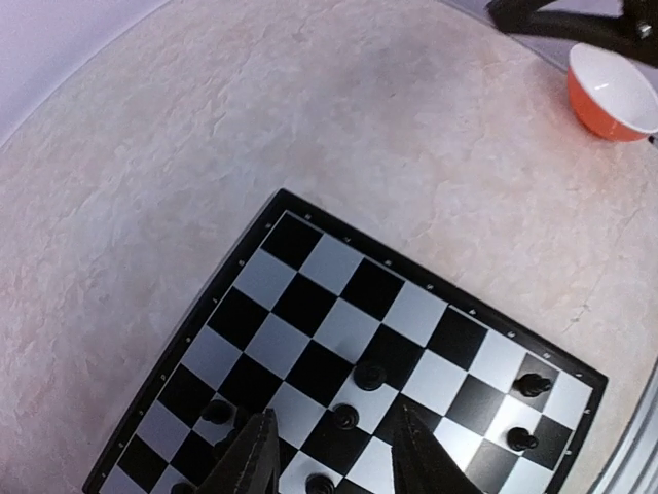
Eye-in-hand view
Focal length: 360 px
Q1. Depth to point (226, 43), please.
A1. 35.0 centimetres

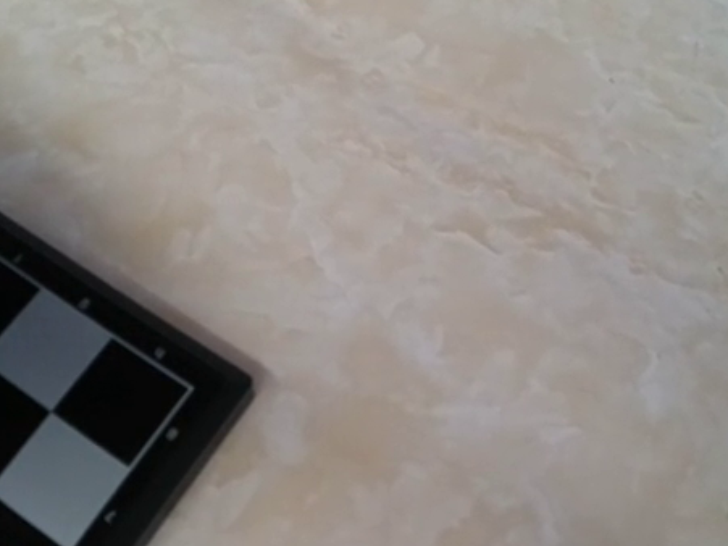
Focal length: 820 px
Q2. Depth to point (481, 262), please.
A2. 31.5 centimetres

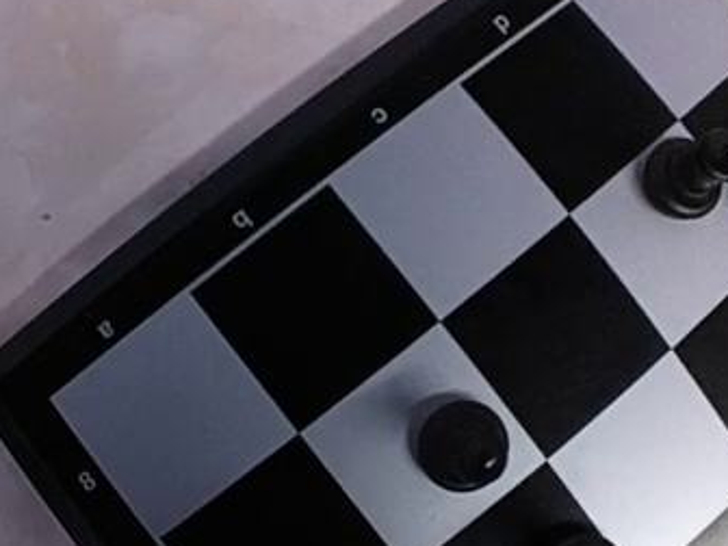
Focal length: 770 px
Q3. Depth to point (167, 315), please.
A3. 13.4 centimetres

